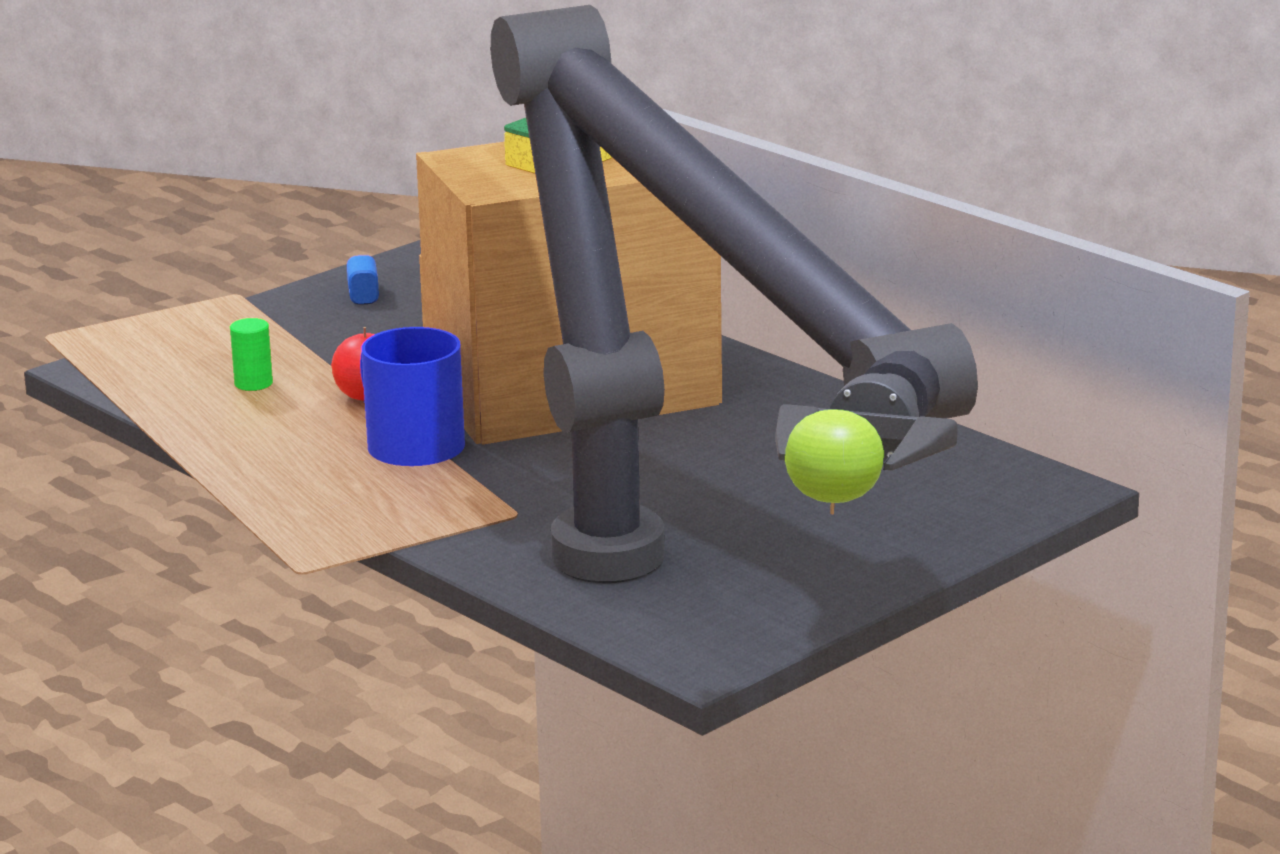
### what depth is the point at (x=466, y=404) at
I need it in m. Return JSON.
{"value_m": 2.82}

### Using depth, how far is the charger at (x=362, y=280) from the mug at (x=413, y=396)? I need it in m. Return JSON.
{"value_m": 0.41}

### What depth would a depth sensor at the camera report for the cylinder at (x=251, y=354)? I need it in m. Return JSON.
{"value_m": 2.91}

